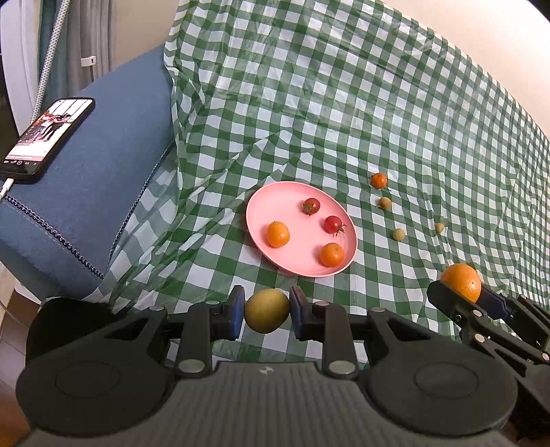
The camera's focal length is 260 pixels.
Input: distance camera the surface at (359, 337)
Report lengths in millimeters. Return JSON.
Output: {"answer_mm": 92}
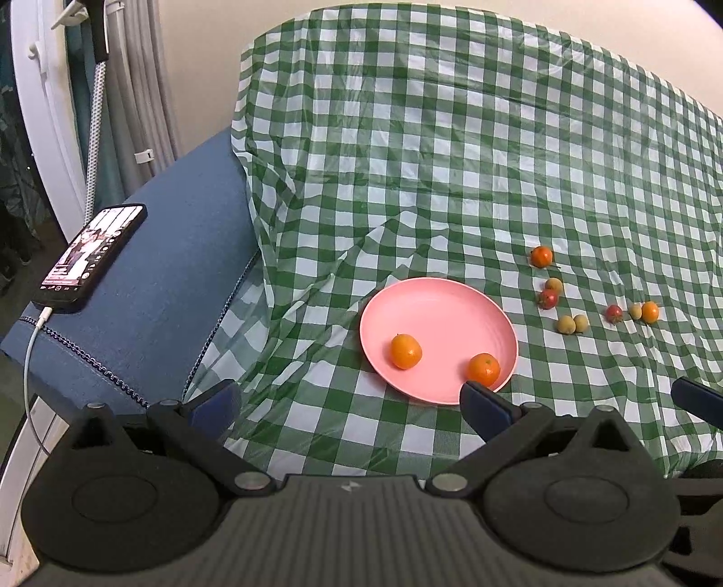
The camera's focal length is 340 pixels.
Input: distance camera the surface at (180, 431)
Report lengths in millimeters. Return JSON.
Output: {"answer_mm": 74}
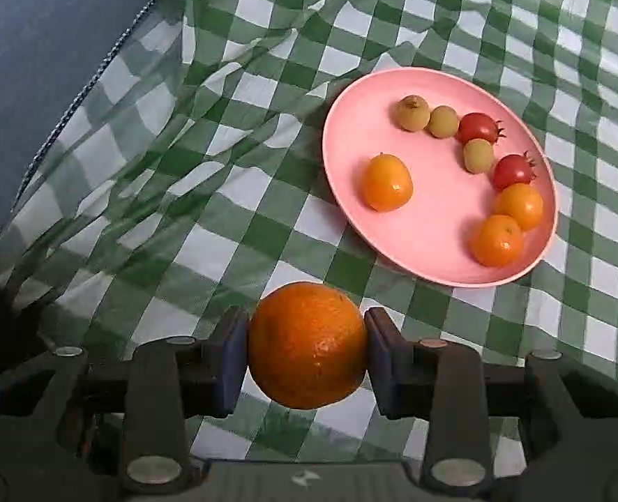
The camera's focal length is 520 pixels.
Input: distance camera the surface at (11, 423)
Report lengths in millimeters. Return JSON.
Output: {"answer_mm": 66}
